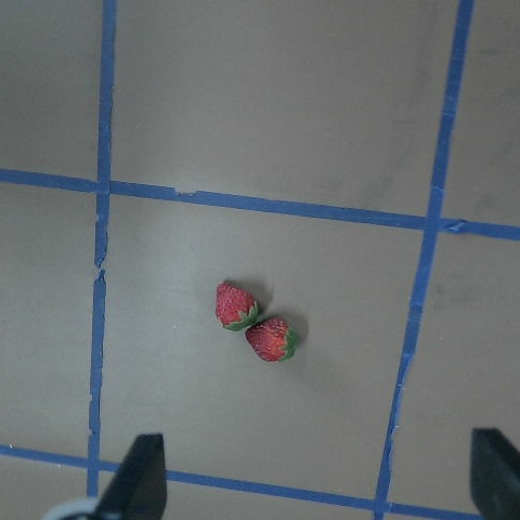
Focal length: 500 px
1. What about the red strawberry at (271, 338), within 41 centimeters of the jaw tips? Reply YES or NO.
YES
